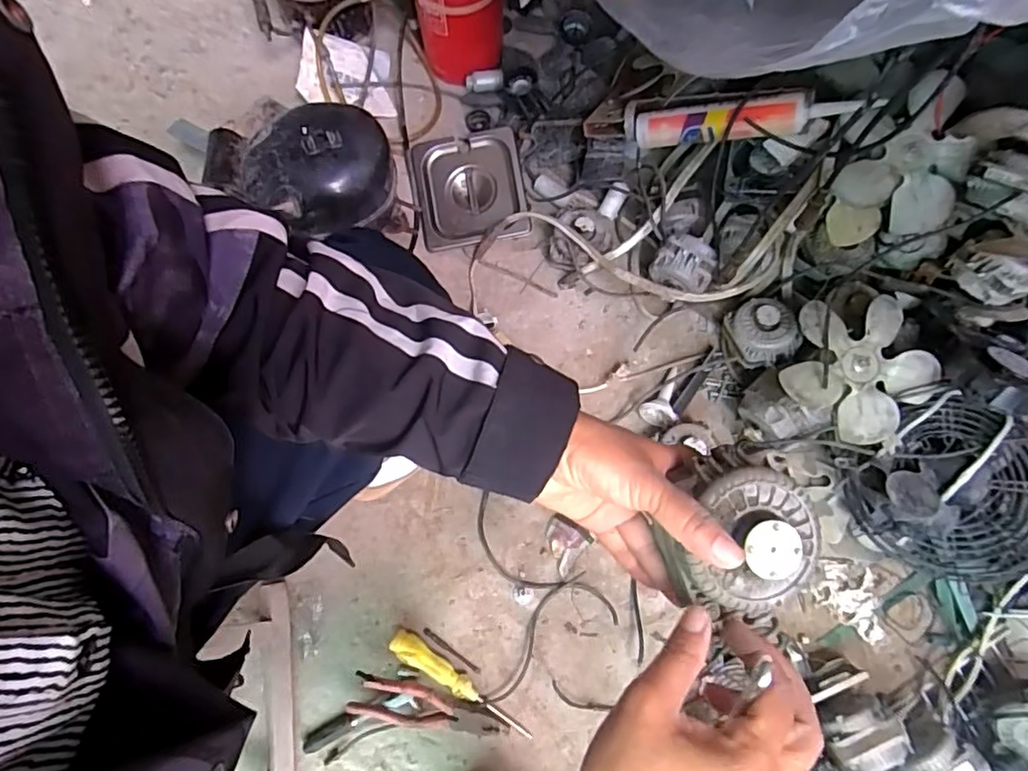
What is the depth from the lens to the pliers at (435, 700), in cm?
72.5
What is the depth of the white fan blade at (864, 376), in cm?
74.9
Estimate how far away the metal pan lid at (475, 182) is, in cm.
89.3
